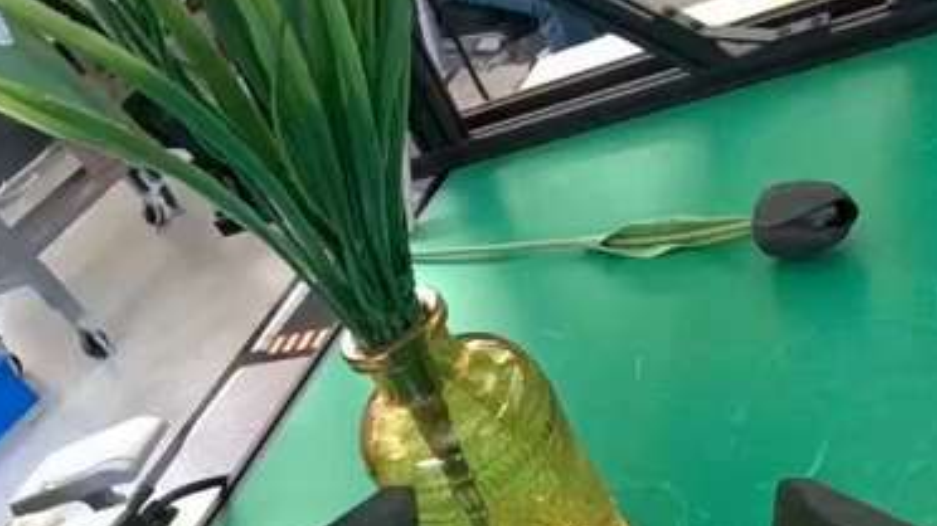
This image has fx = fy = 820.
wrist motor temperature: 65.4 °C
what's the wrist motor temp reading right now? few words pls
65.4 °C
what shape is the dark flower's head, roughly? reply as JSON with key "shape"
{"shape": "oval"}
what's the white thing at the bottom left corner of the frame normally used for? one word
sitting
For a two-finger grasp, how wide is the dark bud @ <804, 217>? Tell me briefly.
Best guess: 0.044 m.
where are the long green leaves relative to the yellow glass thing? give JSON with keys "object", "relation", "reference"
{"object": "long green leaves", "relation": "in", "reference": "yellow glass vase"}
